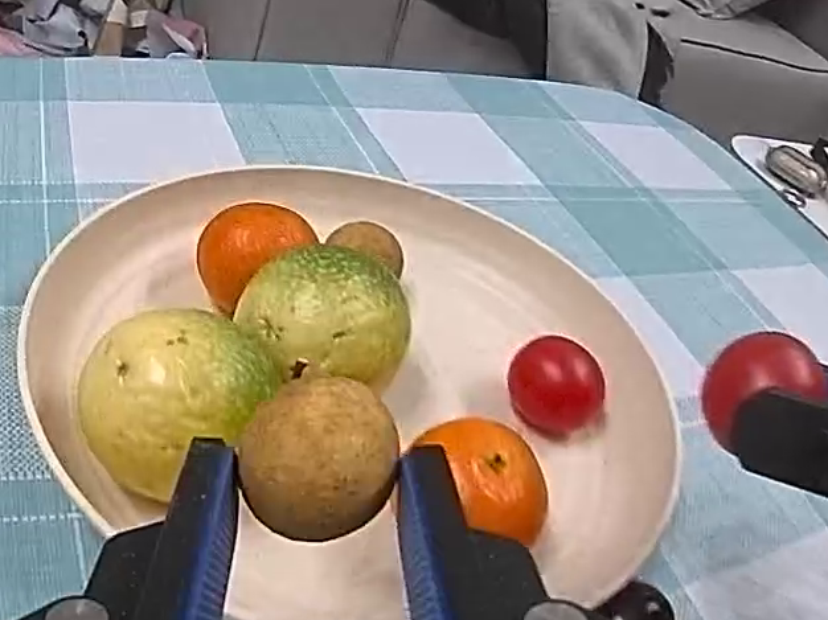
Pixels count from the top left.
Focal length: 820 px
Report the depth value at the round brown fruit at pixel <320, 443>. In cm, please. roughly 11.4 centimetres
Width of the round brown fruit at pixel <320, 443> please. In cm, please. roughly 2.3 centimetres
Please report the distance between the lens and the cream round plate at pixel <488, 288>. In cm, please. roughly 29.8 centimetres
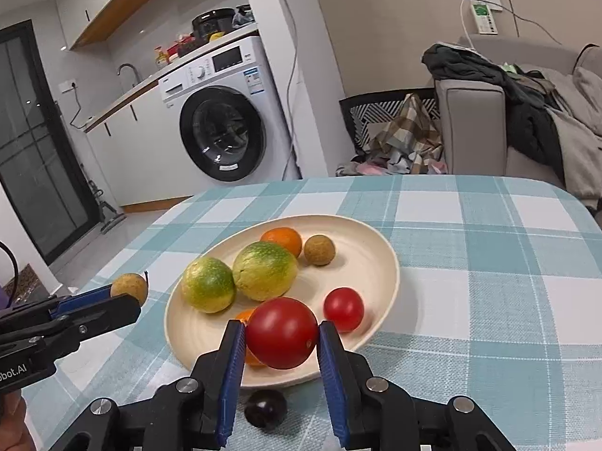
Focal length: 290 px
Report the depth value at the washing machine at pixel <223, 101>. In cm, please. roughly 109.5 centimetres
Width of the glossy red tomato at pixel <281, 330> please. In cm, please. roughly 2.9 centimetres
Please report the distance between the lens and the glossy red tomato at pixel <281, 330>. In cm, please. roughly 11.0 centimetres
